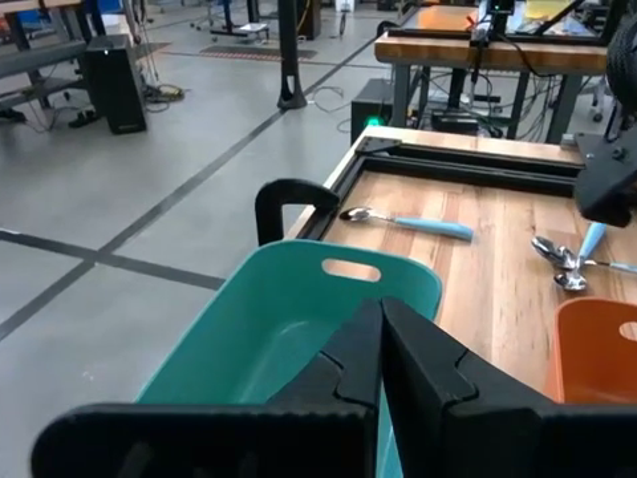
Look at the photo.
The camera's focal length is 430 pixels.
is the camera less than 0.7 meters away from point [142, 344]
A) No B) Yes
A
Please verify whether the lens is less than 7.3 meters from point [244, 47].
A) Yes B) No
A
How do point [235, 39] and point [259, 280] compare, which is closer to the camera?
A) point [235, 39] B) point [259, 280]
B
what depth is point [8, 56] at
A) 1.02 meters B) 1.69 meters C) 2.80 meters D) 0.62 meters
C
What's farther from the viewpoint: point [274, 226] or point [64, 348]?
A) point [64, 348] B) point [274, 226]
A
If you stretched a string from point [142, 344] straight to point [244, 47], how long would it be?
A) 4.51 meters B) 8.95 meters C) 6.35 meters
A
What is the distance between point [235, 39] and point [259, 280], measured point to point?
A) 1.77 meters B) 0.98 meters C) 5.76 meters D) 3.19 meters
C
